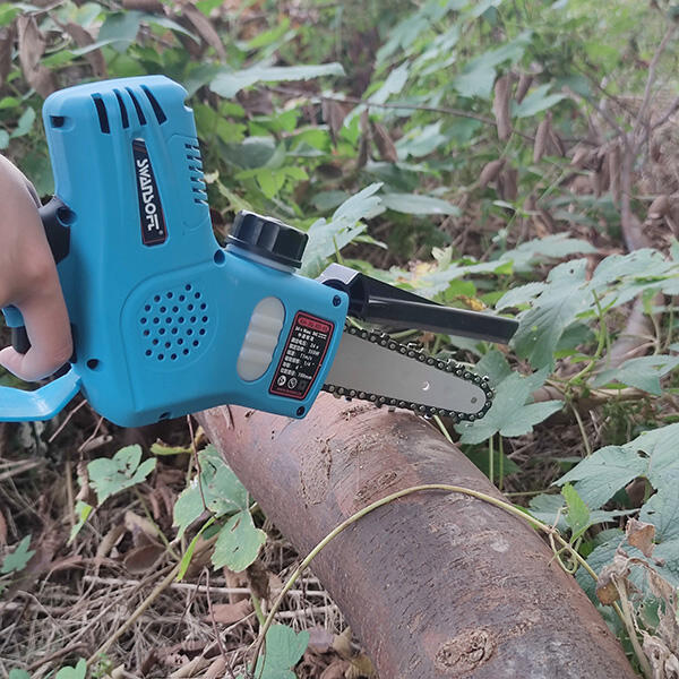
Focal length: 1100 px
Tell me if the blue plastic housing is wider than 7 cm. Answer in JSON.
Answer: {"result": true}
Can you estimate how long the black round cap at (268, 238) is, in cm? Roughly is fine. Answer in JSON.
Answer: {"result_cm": 4}
